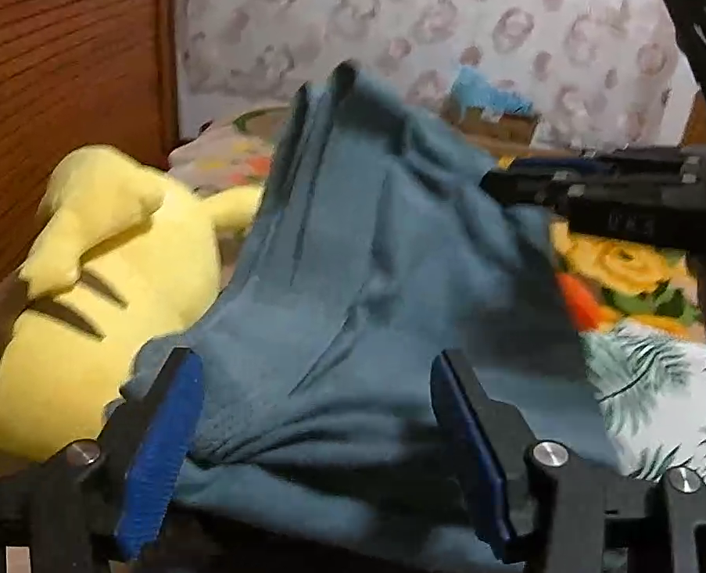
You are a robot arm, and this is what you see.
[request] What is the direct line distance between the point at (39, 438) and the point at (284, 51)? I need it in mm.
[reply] About 1811 millimeters
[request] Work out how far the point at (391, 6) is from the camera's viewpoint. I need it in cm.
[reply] About 162.8 centimeters
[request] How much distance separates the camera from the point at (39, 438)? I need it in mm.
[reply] About 318 millimeters
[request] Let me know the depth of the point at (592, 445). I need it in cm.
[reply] About 12.6 centimeters
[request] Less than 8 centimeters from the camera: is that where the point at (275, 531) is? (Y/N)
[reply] N
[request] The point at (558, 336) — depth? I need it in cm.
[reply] About 16.9 centimeters
